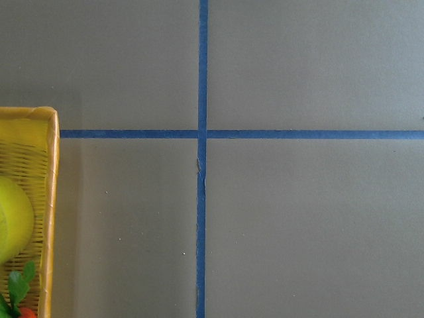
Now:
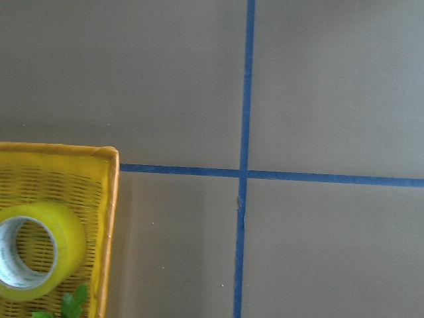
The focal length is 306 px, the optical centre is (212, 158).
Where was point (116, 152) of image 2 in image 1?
[54, 112]
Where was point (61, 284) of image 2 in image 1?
[9, 263]
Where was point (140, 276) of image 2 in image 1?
[95, 249]
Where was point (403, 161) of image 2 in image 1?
[370, 113]
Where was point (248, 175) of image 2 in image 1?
[207, 135]
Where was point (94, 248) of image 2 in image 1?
[41, 222]
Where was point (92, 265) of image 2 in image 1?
[42, 241]
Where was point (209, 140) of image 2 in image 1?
[163, 99]
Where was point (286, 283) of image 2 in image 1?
[252, 247]
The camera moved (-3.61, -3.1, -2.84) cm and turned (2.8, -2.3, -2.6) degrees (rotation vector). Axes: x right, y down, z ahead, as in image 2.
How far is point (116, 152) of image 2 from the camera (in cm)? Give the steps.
In image 1: (54, 112)
Lens distortion: small
Without the rotation = (54, 112) rotated by (-2.8, 2.3, 2.6) degrees = (72, 121)
Parallax in x = 72 − 116 = -44 px
Pixels from centre = 72 − 212 = -140 px
Depth = (focal length × move right − pixels from centre × move ahead) / parallax = (306 × (-3.61) − (-140) × (-2.84)) / (-44) = (-1104.66 − 397.6) / (-44) = -1502.26 / (-44) = 34.1 cm
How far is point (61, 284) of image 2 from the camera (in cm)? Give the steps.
In image 1: (9, 263)
Lens distortion: small
Without the rotation = (9, 263) rotated by (-2.8, 2.3, 2.6) degrees = (18, 268)
Parallax in x = 18 − 61 = -43 px
Pixels from centre = 18 − 212 = -194 px
Depth = (focal length × move right − pixels from centre × move ahead) / parallax = (306 × (-3.61) − (-194) × (-2.84)) / (-43) = (-1104.66 − 550.96) / (-43) = -1655.62 / (-43) = 38.5 cm
